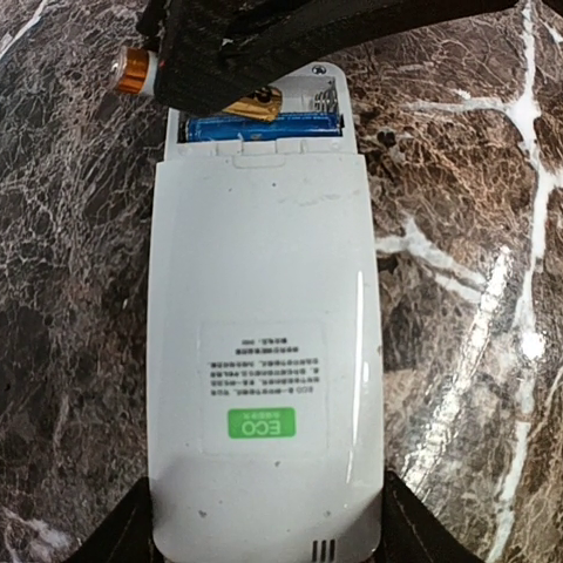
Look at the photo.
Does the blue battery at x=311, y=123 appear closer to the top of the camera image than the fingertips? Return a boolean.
true
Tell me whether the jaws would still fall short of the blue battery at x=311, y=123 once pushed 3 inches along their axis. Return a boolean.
false
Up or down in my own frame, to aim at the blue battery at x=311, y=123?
up
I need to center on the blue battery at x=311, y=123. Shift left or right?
right
